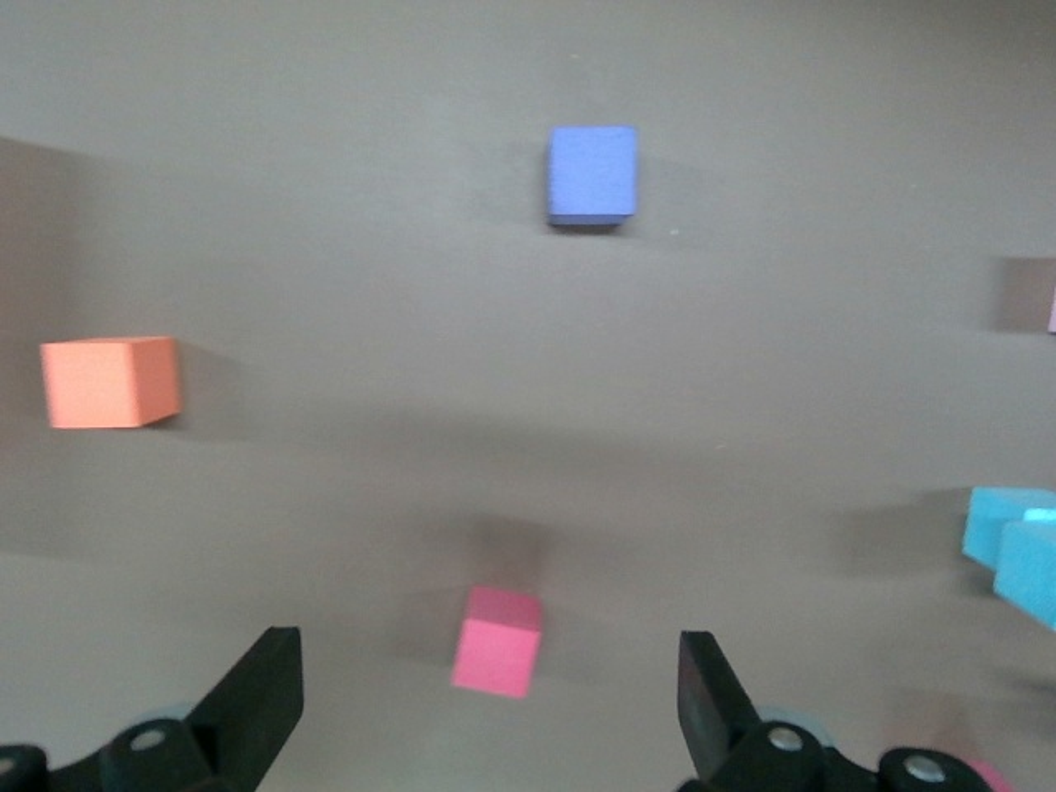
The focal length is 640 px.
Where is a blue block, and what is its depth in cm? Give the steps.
Position in the image: (591, 157)
Edge pixels: (550, 175), (636, 175)
Apparent span = 636 - 550 = 86 px
Real span ≈ 5.9 cm
Distance = focal length * real span / apparent span = 640 * 5.9 / 86 = 43.9 cm
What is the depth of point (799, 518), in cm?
54.5
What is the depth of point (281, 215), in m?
0.496
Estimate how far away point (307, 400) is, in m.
0.521
